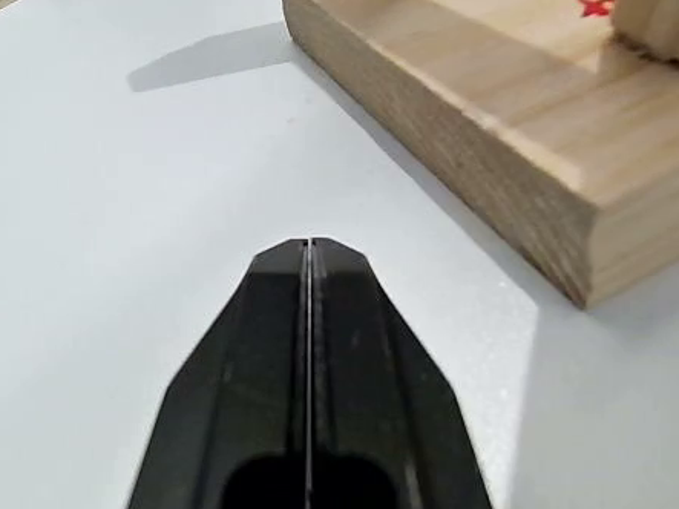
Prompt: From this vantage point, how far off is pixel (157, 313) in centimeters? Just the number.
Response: 12.9

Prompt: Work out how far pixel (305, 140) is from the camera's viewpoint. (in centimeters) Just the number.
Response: 16.5

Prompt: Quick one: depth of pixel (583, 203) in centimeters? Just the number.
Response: 9.1

